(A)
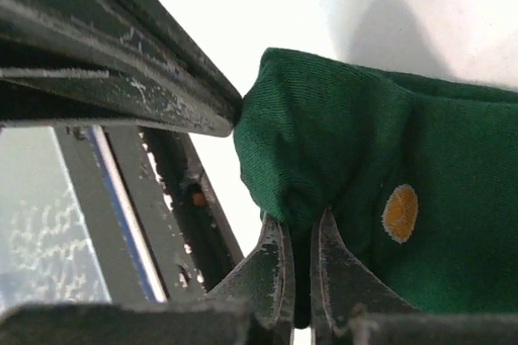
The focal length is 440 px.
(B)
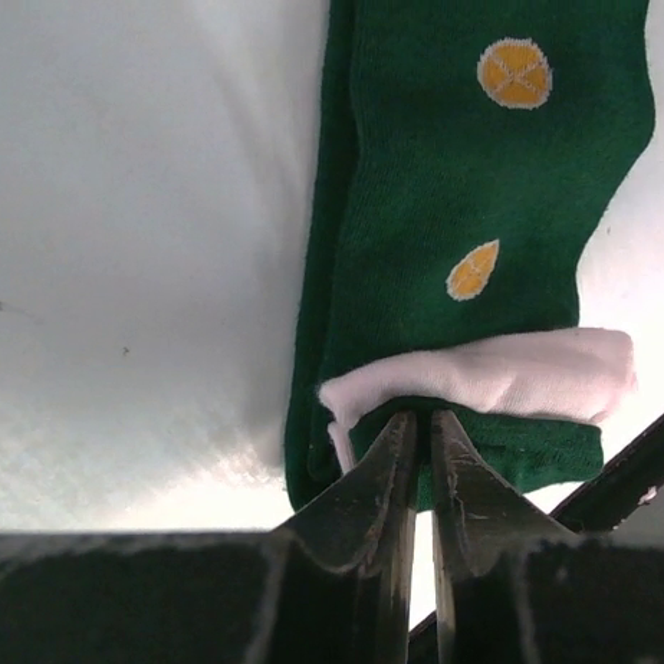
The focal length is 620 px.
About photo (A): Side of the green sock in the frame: right.
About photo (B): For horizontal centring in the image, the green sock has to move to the left.
